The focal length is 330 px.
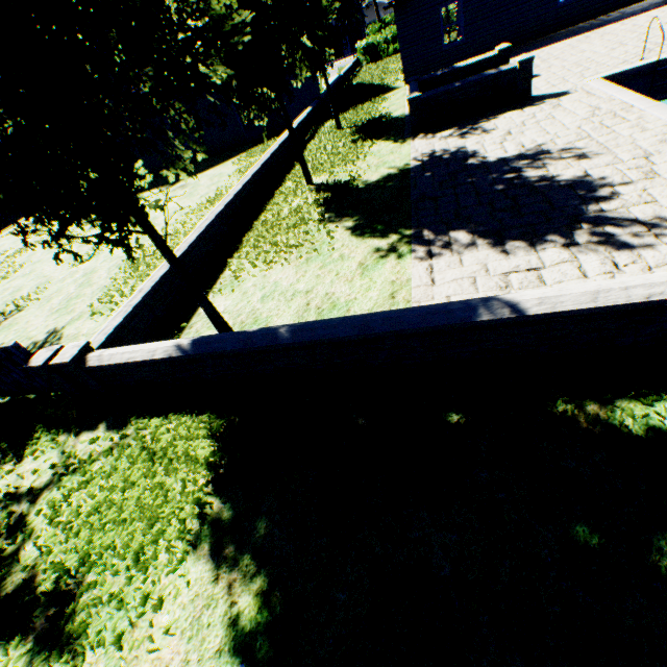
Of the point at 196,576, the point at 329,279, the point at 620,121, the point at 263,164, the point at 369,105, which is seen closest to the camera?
the point at 196,576

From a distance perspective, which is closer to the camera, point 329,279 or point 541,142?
point 329,279

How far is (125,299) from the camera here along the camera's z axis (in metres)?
8.71

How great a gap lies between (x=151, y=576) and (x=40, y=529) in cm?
204

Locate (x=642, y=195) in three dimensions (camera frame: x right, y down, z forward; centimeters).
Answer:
(478, -214, 516)

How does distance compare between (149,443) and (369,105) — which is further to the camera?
(369,105)

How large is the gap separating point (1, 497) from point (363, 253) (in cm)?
688

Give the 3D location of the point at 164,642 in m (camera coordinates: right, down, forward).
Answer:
(-1.46, 2.65, 2.87)

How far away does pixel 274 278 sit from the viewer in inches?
275

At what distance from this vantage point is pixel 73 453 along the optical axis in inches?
194

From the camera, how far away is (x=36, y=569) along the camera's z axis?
377 centimetres

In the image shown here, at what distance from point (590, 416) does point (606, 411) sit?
0.48ft

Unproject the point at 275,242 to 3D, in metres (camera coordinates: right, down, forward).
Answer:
(-1.43, -2.26, 8.25)

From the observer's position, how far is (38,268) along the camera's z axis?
1436 cm

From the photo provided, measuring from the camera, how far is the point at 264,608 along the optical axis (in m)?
2.82

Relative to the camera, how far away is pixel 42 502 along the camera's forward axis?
4.47 metres

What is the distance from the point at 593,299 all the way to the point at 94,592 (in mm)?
5623

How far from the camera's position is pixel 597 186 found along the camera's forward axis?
225 inches

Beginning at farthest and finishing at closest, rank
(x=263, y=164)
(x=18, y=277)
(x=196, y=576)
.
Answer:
(x=18, y=277) → (x=263, y=164) → (x=196, y=576)

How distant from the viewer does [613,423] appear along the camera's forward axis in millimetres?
2998

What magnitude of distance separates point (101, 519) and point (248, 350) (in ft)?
8.56

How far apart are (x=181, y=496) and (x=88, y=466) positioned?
192 centimetres

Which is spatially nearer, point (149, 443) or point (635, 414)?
point (635, 414)
